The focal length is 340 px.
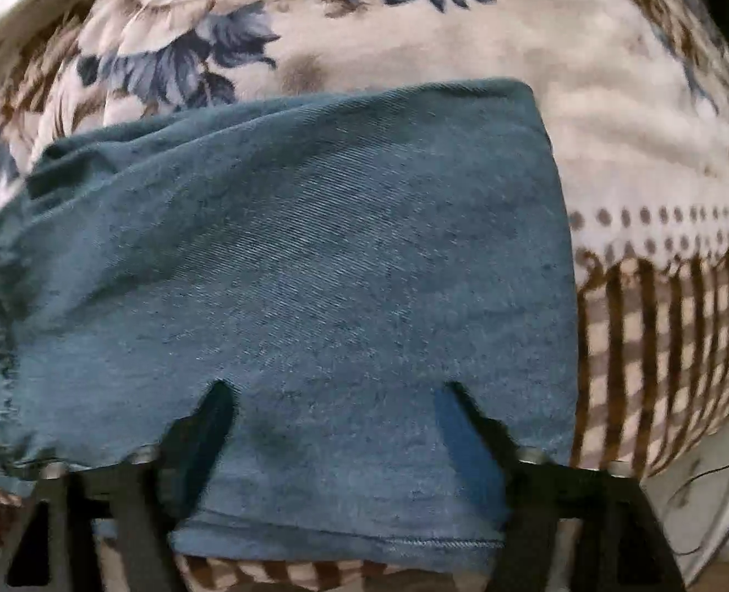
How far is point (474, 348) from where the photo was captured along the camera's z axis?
142mm

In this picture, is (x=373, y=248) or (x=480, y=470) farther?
(x=373, y=248)

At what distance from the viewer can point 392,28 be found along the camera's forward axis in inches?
6.10

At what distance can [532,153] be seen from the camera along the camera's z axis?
141 mm

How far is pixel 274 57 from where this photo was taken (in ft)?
0.518

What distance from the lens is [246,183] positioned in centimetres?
14.1

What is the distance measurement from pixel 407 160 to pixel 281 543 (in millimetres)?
211

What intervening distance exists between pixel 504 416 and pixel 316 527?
0.113m

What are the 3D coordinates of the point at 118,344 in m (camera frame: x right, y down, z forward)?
(-0.134, 0.027, 0.148)

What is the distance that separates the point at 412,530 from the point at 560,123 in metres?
0.243

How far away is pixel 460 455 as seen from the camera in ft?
0.306

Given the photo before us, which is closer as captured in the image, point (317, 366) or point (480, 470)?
point (480, 470)

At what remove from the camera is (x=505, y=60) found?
0.507ft

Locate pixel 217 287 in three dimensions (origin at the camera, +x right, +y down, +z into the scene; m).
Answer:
(-0.068, -0.004, 0.147)

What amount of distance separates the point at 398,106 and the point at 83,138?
202 mm

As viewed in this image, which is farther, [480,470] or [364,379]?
[364,379]

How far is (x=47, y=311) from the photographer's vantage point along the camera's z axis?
0.145m

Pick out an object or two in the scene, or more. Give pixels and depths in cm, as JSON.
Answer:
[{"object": "jeans", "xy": [284, 276], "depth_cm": 14.5}, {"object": "floral blanket", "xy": [394, 17], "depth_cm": 15.4}]
